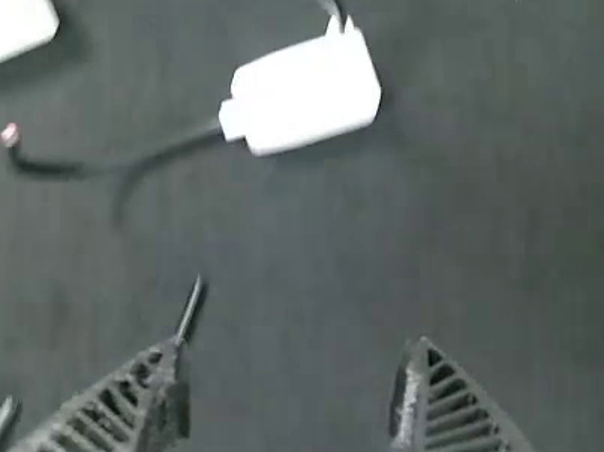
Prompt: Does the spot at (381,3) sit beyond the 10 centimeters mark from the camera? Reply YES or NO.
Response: YES

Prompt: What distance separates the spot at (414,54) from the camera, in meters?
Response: Roughly 0.269 meters from the viewpoint.

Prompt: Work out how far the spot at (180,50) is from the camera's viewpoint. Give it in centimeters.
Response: Around 26.8 centimeters.

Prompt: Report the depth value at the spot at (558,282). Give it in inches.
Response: About 10.1 inches from the camera.

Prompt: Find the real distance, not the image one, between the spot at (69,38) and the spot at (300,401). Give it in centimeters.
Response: They're about 16.8 centimeters apart.

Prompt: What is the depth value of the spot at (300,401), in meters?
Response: Roughly 0.248 meters.

